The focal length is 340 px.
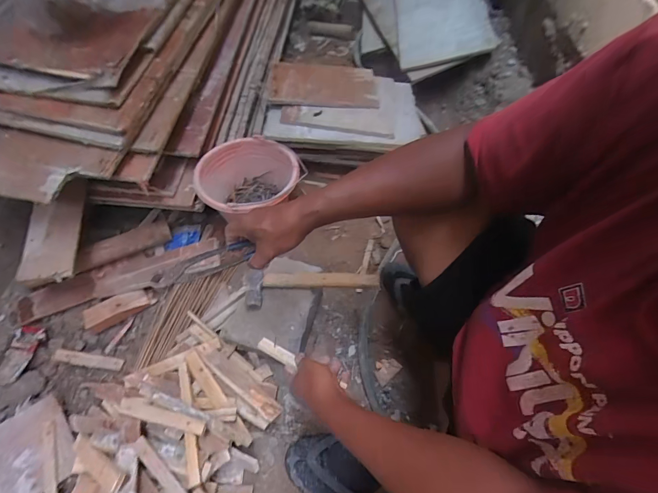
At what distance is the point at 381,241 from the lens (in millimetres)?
958

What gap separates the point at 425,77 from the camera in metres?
1.166

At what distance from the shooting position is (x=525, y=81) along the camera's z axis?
1057 millimetres

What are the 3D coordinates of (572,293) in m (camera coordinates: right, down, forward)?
(0.198, 0.038, 0.280)

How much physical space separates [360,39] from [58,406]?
1.608 metres

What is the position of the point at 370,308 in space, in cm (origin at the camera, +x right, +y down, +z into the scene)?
(10.2, 15.2, 84.7)

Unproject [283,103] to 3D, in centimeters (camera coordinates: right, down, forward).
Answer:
(-12.7, -40.0, 95.7)

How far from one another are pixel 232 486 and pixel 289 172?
732 millimetres

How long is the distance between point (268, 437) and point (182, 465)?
0.171 metres

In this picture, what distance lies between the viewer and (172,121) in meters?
0.823

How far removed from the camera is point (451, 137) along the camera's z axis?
41.4 centimetres

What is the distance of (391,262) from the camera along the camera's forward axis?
0.919 metres

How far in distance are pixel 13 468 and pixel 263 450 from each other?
48.0cm

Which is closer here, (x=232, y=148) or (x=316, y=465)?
(x=316, y=465)

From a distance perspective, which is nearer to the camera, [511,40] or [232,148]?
[232,148]

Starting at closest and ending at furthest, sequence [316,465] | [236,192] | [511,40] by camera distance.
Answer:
[316,465] < [236,192] < [511,40]

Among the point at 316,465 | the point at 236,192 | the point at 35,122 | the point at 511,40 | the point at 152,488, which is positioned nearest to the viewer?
the point at 152,488

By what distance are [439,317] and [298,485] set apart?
0.415 metres

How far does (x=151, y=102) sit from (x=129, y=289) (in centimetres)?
44.9

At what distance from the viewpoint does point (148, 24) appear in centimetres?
80.9

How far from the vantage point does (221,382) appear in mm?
677

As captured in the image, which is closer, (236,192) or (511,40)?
(236,192)

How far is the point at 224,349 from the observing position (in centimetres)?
73.3
